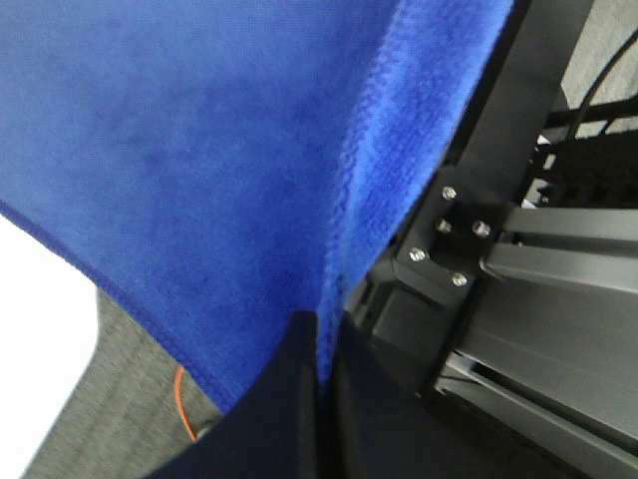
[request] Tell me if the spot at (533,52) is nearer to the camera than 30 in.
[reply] yes
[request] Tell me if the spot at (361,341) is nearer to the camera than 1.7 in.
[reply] no
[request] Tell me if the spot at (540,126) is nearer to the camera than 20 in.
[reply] yes
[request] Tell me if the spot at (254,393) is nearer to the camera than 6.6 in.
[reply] yes
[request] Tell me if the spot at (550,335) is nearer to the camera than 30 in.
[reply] yes
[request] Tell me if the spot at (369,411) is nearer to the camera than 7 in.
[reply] yes
